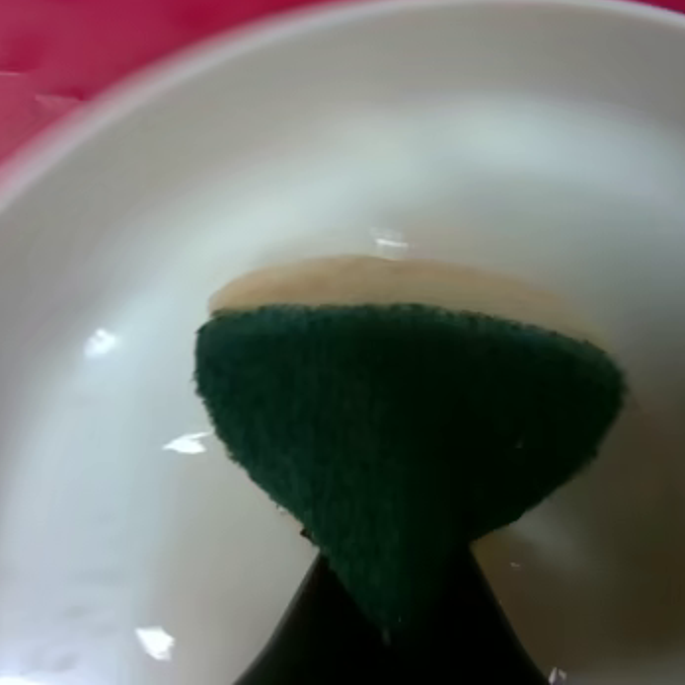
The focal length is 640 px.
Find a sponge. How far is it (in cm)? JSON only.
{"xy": [409, 385], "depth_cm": 7.1}
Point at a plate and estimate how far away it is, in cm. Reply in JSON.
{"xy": [559, 139], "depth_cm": 10.1}
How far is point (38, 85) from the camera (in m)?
0.093
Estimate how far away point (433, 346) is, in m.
0.071
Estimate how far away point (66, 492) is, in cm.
9.9
